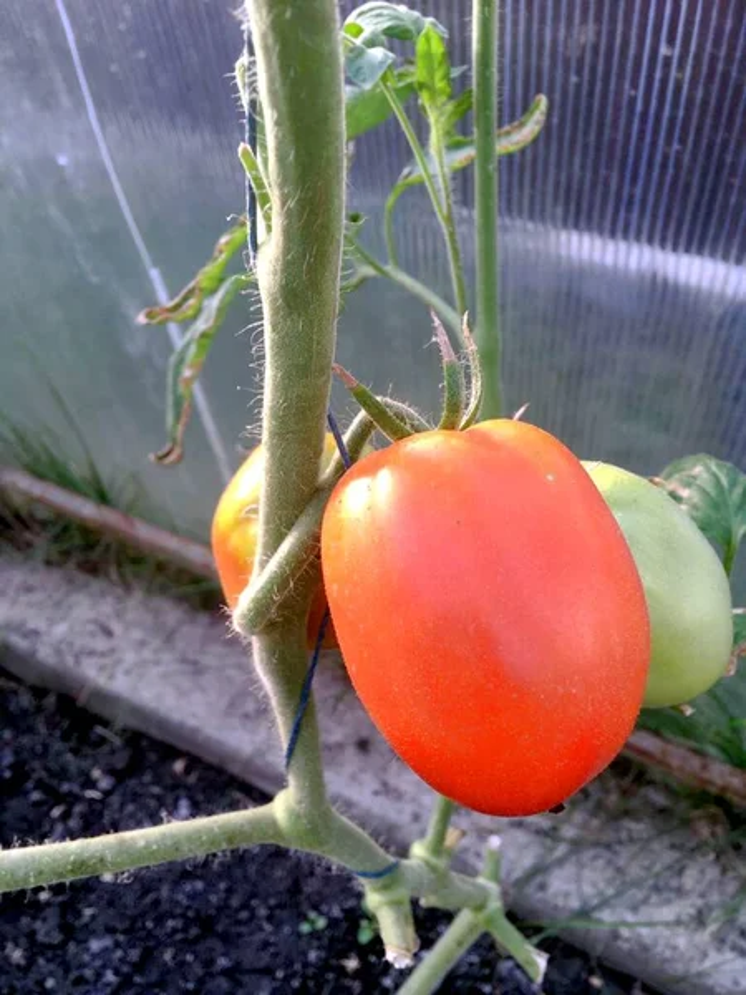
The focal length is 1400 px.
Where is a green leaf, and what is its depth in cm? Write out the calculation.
Location: (193, 365)
Edges: (158, 461), (229, 277)
Span in the image = sqrt((229 - 158)^2 + (461 - 277)^2) = 197 px
True span: about 5.5 cm
Distance = focal length * true span / span in the image = 1400 * 5.5 / 197 = 39.1 cm
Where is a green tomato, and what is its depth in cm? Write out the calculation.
Location: (672, 587)
Edges: (635, 475), (705, 690)
Span in the image = sqrt((705 - 635)^2 + (690 - 475)^2) = 226 px
True span: about 4.9 cm
Distance = focal length * true span / span in the image = 1400 * 4.9 / 226 = 30.4 cm
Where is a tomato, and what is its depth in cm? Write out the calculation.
Location: (488, 612)
Edges: (421, 433), (557, 801)
Span in the image = sqrt((557 - 421)^2 + (801 - 433)^2) = 392 px
True span: about 6.9 cm
Distance = focal length * true span / span in the image = 1400 * 6.9 / 392 = 24.6 cm
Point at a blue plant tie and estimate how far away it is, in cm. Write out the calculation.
Location: (322, 627)
Edges: (285, 766), (335, 418)
Span in the image = sqrt((335 - 285)^2 + (766 - 418)^2) = 352 px
True span: about 8.2 cm
Distance = focal length * true span / span in the image = 1400 * 8.2 / 352 = 32.6 cm
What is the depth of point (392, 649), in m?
0.247
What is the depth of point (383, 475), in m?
0.250
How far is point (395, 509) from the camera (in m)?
0.246
